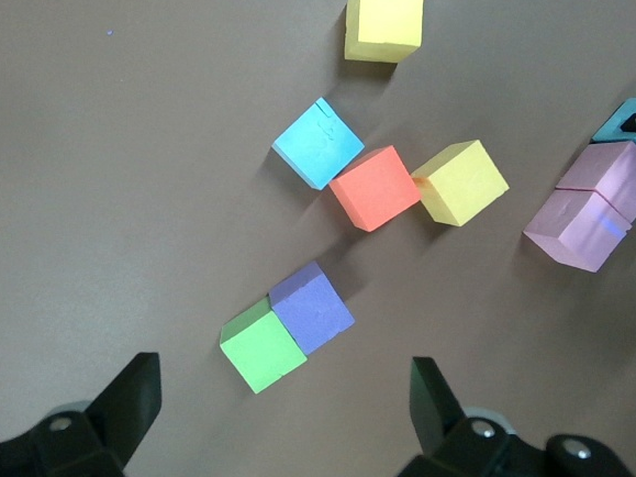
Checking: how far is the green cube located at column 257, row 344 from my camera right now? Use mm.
398 mm
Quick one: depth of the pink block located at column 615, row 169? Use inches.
17.1 in
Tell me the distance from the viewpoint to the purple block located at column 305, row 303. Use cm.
40.1 cm
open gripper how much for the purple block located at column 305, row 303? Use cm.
5.7 cm
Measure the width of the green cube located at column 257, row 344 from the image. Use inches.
2.3 in
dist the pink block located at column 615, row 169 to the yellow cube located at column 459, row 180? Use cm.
17.2 cm
